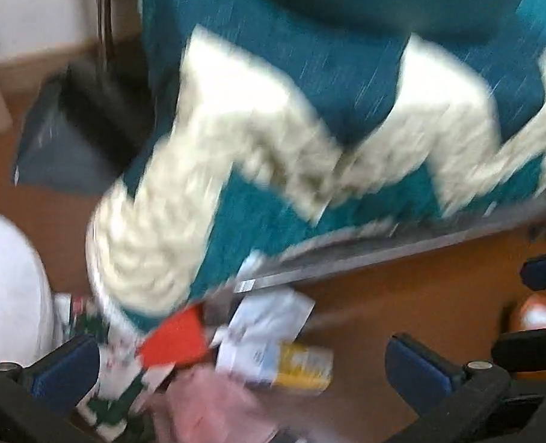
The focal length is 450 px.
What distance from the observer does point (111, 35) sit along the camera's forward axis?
613mm

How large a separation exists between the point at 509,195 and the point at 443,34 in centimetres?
20.5

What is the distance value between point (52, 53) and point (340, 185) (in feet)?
1.959

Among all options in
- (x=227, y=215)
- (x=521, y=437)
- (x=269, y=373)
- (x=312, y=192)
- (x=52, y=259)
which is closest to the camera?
(x=521, y=437)

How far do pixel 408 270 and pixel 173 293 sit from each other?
17.76 inches

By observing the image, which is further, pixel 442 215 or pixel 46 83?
pixel 46 83

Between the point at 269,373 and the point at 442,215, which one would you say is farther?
the point at 269,373

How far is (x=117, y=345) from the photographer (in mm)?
481

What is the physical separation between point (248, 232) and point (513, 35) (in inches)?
10.63

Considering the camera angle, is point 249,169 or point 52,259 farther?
point 52,259

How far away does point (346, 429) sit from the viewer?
1.659 ft

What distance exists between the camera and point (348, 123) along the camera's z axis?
0.250m

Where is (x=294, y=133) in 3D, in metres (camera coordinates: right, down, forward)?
(0.012, -0.049, 0.247)

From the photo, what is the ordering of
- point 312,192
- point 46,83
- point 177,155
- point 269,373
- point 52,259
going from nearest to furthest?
point 177,155, point 312,192, point 269,373, point 52,259, point 46,83

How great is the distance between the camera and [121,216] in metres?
0.242

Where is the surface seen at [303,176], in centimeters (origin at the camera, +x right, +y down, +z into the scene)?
(2.0, -2.9, 29.0)

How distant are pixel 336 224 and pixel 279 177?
111 mm

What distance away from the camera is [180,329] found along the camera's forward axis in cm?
50.9

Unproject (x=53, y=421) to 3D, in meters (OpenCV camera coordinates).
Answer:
(-0.040, 0.037, 0.070)

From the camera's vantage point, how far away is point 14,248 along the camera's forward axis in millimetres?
385

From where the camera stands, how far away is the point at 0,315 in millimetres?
349

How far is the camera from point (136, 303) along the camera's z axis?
0.840ft
